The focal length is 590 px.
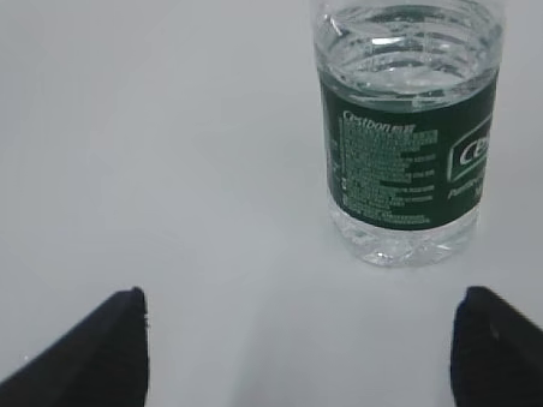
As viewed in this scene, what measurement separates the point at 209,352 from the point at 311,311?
0.132 feet

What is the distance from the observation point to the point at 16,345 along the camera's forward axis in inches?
9.17

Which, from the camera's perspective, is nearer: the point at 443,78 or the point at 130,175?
the point at 443,78

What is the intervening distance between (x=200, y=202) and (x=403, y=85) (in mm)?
128

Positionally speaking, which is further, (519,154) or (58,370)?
(519,154)

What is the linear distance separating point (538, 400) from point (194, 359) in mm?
153

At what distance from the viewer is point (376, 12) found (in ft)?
0.57

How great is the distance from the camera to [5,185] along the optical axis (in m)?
0.30

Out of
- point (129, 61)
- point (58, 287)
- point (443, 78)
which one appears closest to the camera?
point (443, 78)

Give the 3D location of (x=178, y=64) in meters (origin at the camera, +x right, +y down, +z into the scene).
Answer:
(-0.056, -0.084, 0.355)

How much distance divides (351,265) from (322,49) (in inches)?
3.62

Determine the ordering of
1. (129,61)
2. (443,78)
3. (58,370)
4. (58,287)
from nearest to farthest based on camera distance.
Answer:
(58,370)
(443,78)
(58,287)
(129,61)

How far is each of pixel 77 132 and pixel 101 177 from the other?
0.04 metres

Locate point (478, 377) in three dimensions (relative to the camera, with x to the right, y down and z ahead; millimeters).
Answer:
(36, 30, 101)

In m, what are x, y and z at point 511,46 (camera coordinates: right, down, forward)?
(0.133, -0.087, 0.320)

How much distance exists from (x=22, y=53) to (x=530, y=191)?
0.32m

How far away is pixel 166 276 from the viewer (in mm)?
245

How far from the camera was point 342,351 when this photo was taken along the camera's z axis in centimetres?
21.1

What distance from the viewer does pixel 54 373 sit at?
8.6cm

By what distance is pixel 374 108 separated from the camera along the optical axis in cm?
17.7

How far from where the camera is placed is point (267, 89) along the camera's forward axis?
0.33 meters

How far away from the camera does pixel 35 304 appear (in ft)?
0.80

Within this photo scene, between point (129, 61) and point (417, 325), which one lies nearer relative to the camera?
point (417, 325)
